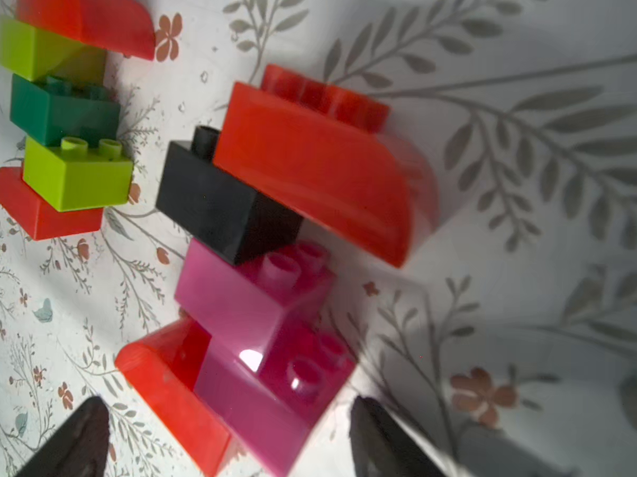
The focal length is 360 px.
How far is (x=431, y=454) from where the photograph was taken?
0.351ft

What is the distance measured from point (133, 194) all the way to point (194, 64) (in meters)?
0.060

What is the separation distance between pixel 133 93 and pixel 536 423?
162mm

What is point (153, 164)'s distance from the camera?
5.31 inches

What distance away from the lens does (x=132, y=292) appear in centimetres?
15.2

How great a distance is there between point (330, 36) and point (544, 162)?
0.058 meters

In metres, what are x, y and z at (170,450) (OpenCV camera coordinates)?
(-0.067, 0.090, 0.155)

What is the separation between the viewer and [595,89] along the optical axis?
0.083m

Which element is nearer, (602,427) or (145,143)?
(602,427)

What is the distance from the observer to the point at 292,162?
76mm

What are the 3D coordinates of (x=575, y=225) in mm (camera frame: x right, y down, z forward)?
(51, -3, 88)

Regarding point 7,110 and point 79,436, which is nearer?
point 79,436

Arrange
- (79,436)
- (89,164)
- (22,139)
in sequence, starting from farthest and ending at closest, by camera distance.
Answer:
1. (22,139)
2. (89,164)
3. (79,436)

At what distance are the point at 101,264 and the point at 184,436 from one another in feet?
0.323

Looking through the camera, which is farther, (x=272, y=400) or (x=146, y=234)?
(x=146, y=234)

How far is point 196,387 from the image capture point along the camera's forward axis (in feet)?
0.315

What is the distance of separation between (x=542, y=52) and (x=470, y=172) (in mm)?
25

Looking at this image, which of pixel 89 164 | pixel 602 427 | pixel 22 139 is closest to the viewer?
pixel 602 427

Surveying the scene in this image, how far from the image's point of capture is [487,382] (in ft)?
0.325

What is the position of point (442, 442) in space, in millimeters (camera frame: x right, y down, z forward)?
(30, 49, 105)

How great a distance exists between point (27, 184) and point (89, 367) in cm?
10.1

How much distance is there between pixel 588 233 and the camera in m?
0.087

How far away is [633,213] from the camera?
8.4cm
